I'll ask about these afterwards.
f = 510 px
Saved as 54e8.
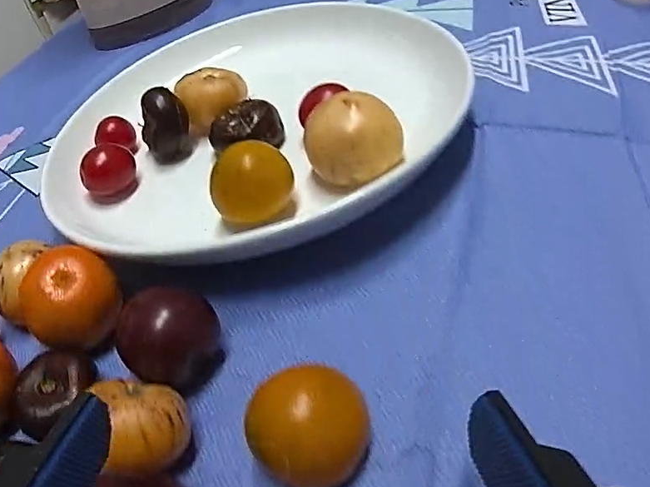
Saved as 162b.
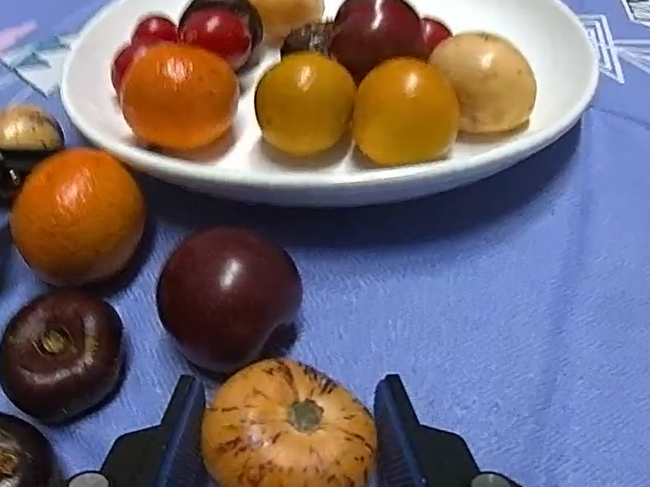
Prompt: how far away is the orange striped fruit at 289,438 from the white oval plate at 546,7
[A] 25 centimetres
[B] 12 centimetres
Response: [A] 25 centimetres

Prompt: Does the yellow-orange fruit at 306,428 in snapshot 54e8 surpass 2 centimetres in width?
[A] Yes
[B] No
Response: [A] Yes

